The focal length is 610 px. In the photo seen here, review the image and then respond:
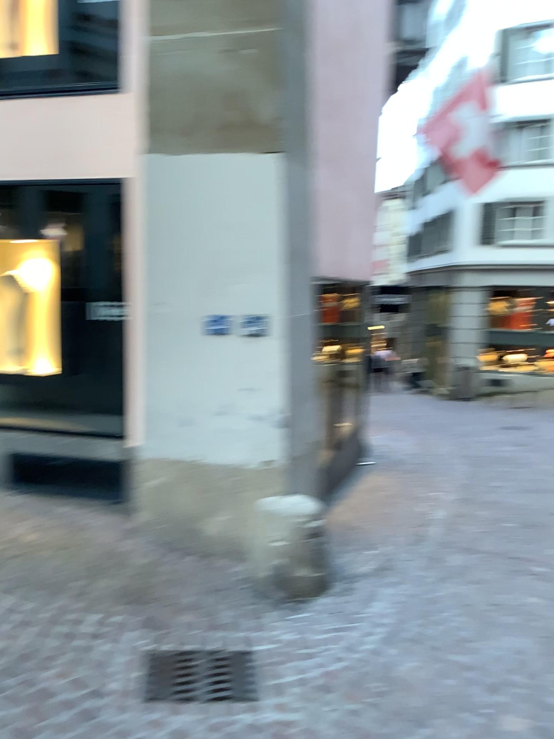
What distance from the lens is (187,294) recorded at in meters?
3.73

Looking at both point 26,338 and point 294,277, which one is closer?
point 294,277

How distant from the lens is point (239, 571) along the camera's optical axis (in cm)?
353

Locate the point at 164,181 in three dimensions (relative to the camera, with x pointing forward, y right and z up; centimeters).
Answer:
(371, -67, 109)

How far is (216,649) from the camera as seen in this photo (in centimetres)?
285

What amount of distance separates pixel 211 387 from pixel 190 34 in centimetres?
208

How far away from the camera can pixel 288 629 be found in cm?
306

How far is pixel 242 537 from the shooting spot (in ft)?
12.3

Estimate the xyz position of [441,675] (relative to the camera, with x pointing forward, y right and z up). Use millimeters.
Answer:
(2742, 742, -1406)

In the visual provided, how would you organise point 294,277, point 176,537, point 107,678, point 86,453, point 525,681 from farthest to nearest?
point 86,453 → point 176,537 → point 294,277 → point 525,681 → point 107,678

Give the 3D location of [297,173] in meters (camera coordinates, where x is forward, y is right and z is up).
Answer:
(3.51, 0.12, 1.08)

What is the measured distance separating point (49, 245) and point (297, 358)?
2.25 meters

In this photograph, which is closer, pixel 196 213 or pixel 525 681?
pixel 525 681

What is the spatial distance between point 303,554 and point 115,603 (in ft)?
3.40

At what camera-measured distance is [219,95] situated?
358cm

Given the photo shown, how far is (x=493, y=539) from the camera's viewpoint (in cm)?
479

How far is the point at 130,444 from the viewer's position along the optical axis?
4070 millimetres

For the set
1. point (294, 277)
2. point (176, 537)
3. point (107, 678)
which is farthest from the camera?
point (176, 537)

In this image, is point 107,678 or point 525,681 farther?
point 525,681

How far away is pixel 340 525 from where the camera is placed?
4.90 metres

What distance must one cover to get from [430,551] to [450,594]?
2.55 ft

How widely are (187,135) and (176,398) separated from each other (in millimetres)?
1583

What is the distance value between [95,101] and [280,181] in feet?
4.47
